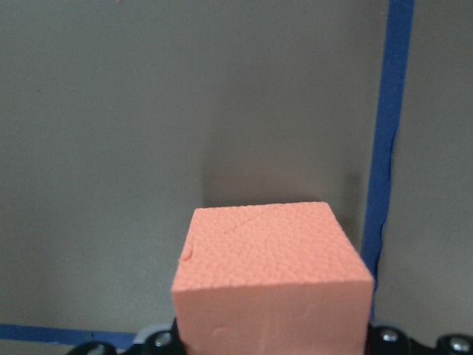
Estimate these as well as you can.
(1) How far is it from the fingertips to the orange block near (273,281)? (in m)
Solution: The fingertips are 0.066 meters from the orange block near (273,281).
